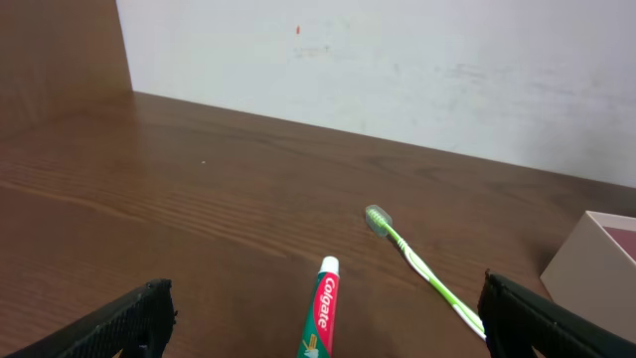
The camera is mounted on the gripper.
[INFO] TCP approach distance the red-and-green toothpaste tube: 88 mm.
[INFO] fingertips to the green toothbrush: 280 mm.
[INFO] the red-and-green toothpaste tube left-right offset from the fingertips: Left by 2 mm.
